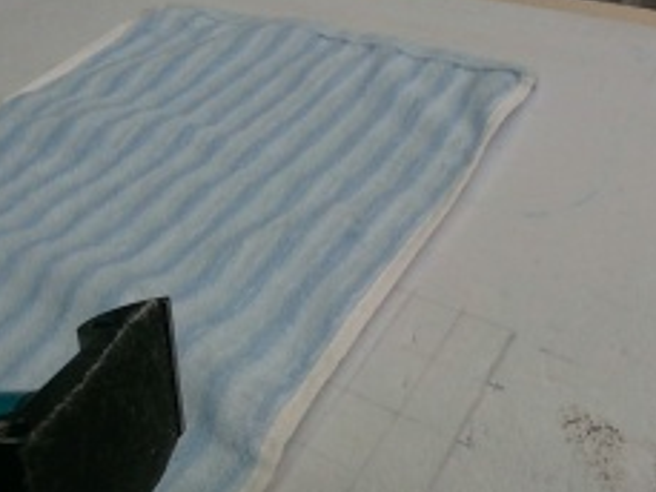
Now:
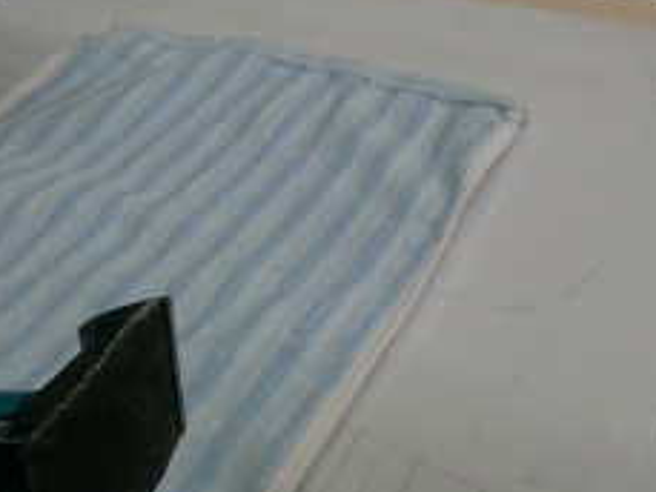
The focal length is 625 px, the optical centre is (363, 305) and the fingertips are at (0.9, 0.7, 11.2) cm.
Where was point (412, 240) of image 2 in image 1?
[446, 163]
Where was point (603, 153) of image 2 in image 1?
[601, 109]
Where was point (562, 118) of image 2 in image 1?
[566, 86]
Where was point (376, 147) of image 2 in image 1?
[412, 98]
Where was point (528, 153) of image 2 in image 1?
[539, 108]
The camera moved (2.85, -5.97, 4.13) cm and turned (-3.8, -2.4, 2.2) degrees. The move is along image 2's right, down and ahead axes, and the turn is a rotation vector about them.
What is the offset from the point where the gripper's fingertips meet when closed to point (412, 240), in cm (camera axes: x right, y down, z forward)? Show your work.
Match in image 1: (446, 163)
Lens distortion: small
With the camera's turn undone = (446, 163) rotated by (3.8, 2.4, -2.2) degrees = (468, 114)
Parallax in y = 114 - 240 = -126 px
Pixels from centre = 114 - 305 = -191 px
Depth = (focal length · move down - pixels from centre · move ahead) / parallax = (625 · (-5.97) - (-191) · 4.13) / (-126) = (-3731.25 - (-788.83)) / (-126) = -2942.42 / (-126) = 23.4 cm
Right of the camera = (x - centre x) · depth / focal length = (412 - 363) · 23.4 / 625 = 1.8 cm
Down from the camera = (y - centre y) · depth / focal length = (240 - 305) · 23.4 / 625 = -2.4 cm
From the fingertips = (right, down, depth) - fingertips = (1.8, -2.4, 23.4) - (0.9, 0.7, 11.2) = (0.9, -3.1, 12.2) cm
Is that point where the fingertips would close? no
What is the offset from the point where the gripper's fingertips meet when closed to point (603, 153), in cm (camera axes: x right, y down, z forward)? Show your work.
Match in image 1: (601, 109)
Lens distortion: small
With the camera's turn undone = (601, 109) rotated by (3.8, 2.4, -2.2) degrees = (629, 49)
Parallax in y = 49 - 153 = -104 px
Pixels from centre = 49 - 305 = -256 px
Depth = (focal length · move down - pixels from centre · move ahead) / parallax = (625 · (-5.97) - (-256) · 4.13) / (-104) = (-3731.25 - (-1057.28)) / (-104) = -2673.97 / (-104) = 25.7 cm
Right of the camera = (x - centre x) · depth / focal length = (603 - 363) · 25.7 / 625 = 9.9 cm
Down from the camera = (y - centre y) · depth / focal length = (153 - 305) · 25.7 / 625 = -6.3 cm
From the fingertips = (right, down, depth) - fingertips = (9.9, -6.3, 25.7) - (0.9, 0.7, 11.2) = (9.0, -7.0, 14.5) cm
Is that point where the fingertips would close? no
